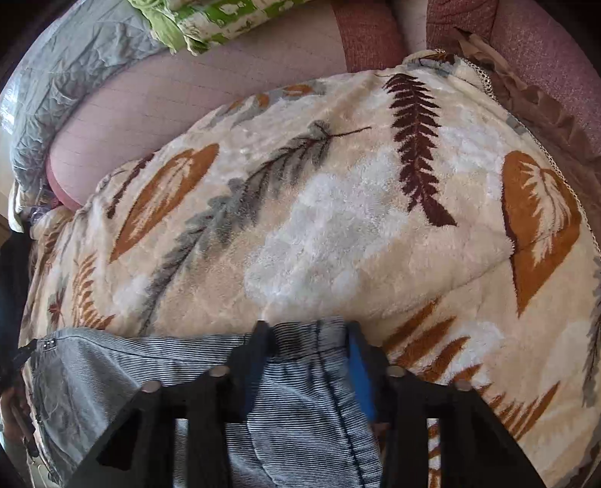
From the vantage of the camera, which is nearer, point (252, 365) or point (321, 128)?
point (252, 365)

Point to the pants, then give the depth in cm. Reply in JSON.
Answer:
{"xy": [129, 362], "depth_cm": 12.1}

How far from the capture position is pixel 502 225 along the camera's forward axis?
0.379 ft

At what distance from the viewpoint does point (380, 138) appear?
170mm

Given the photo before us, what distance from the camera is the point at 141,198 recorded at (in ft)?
0.781

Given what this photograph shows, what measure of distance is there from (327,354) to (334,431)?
0.043 metres

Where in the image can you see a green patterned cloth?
(209,20)

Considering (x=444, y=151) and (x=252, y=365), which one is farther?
(x=444, y=151)

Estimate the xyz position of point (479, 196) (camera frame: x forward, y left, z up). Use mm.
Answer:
(129, -127, 37)

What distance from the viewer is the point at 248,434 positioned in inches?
3.69

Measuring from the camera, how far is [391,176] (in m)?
0.152

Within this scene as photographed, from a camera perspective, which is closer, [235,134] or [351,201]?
[351,201]

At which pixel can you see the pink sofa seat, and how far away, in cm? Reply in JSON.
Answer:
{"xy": [185, 96], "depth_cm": 26.2}

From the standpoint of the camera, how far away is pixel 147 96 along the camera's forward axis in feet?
0.799

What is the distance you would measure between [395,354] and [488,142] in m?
0.199

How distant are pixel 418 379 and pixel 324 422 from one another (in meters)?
0.059

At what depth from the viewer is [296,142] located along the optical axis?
0.604 ft

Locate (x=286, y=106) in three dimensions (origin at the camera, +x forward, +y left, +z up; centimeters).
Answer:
(23.9, 1.7, 16.1)

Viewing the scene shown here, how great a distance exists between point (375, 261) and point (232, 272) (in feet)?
0.297

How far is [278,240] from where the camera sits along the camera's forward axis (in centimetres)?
15.1
